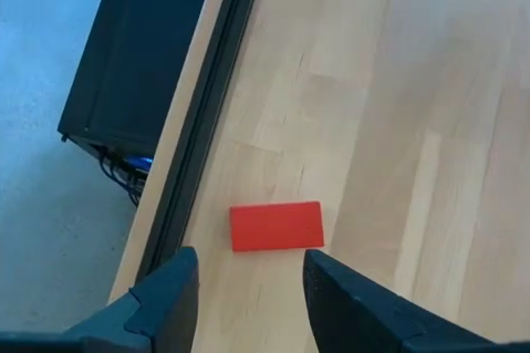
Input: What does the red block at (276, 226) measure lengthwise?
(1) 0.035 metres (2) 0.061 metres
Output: 2
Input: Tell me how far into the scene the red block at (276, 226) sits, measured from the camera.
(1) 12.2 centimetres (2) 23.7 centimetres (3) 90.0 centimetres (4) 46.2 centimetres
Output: 2
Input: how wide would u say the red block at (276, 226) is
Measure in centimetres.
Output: 3.0 centimetres
